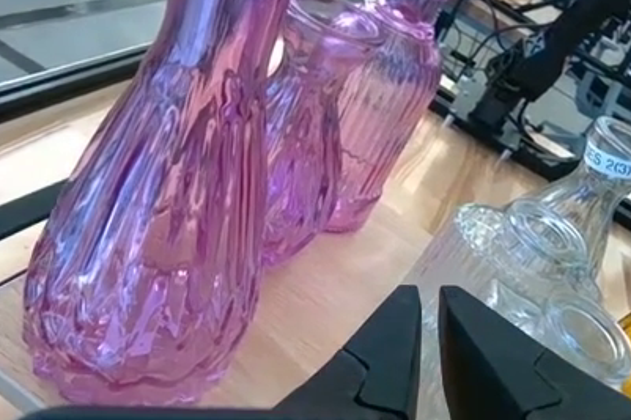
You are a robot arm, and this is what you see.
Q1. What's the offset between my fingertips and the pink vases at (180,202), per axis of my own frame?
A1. 6.2 centimetres to the left, 1.6 centimetres up, 2.4 centimetres forward

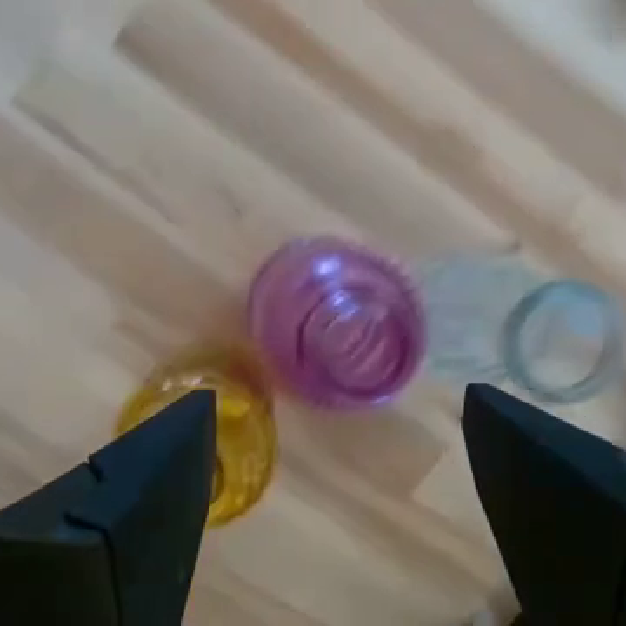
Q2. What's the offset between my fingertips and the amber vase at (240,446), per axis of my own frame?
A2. 2.7 centimetres to the left, 5.8 centimetres down, 7.5 centimetres forward

